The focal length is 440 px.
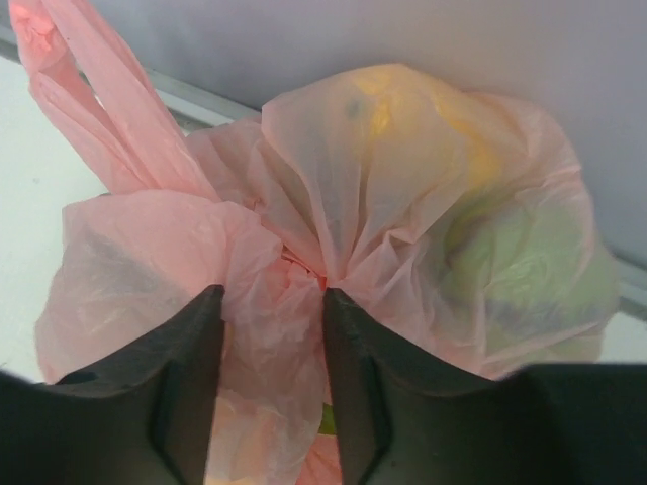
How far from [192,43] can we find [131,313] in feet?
0.61

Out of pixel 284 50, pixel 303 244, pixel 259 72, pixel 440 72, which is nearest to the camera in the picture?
pixel 303 244

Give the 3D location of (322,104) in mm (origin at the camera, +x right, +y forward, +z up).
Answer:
(-1, 178, 56)

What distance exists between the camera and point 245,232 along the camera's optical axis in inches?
5.82

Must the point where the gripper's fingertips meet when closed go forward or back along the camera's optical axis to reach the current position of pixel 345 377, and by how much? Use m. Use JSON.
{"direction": "back", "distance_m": 0.049}

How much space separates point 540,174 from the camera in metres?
0.20

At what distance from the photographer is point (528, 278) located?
189 mm

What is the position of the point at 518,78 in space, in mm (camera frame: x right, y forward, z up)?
(83, 195, 70)

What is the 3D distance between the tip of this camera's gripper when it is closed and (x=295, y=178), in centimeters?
4.9

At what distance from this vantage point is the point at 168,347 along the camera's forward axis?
88 mm

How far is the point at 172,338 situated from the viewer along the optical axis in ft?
0.30

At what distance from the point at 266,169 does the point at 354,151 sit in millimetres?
35

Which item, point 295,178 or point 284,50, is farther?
point 284,50

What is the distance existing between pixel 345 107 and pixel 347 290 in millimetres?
77

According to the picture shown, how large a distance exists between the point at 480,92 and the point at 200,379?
18.8 cm

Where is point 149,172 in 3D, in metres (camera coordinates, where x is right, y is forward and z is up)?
(-0.065, 0.157, 0.026)

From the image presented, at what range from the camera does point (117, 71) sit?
5.61 inches

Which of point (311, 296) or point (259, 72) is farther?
point (259, 72)

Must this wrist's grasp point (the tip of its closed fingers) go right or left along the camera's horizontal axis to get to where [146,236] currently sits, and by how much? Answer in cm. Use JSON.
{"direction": "left", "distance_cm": 4.6}

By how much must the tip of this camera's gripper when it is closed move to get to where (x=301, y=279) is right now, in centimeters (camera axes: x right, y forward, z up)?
(1.0, 0.2, 0.5)

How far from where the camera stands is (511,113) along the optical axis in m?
0.21

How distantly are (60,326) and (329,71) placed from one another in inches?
7.11

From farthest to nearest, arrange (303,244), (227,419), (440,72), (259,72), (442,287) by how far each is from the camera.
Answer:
(259,72) → (440,72) → (442,287) → (303,244) → (227,419)

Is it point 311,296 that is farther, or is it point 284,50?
point 284,50

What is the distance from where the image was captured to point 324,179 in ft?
0.54

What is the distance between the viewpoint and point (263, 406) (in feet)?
0.45
